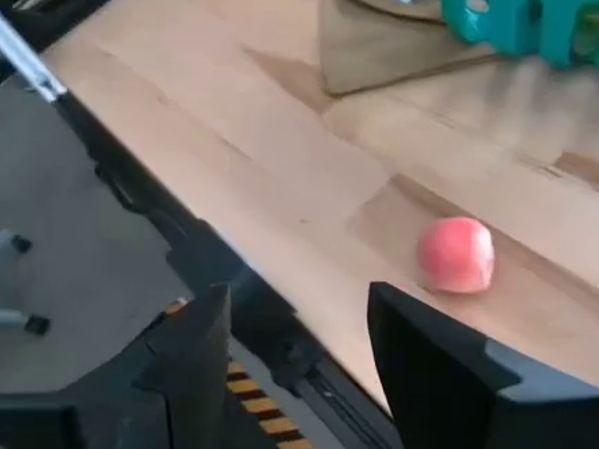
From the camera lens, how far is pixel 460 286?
18.8 centimetres

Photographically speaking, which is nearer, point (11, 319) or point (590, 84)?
point (590, 84)

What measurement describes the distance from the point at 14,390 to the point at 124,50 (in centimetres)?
123.5

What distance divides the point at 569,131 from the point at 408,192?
8.3 centimetres

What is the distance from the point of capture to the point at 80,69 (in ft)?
1.36

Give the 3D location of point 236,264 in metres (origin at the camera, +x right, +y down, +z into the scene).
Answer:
(-0.025, 0.016, 0.174)

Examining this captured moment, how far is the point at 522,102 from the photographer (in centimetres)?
24.9

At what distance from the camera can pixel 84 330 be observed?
127.3 centimetres

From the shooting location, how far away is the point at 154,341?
7.2 centimetres

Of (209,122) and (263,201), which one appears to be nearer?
(263,201)

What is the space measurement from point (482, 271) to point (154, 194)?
20.4 cm

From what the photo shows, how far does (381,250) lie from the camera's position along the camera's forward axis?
0.22 m

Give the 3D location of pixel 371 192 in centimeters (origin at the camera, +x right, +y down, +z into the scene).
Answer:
(3.8, -1.7, 24.3)

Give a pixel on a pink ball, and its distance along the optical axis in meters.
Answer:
(456,256), 0.184 meters

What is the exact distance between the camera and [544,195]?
215 millimetres

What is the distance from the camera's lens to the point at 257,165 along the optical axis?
278 millimetres

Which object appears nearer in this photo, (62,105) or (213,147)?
(213,147)

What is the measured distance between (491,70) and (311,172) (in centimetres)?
12.0
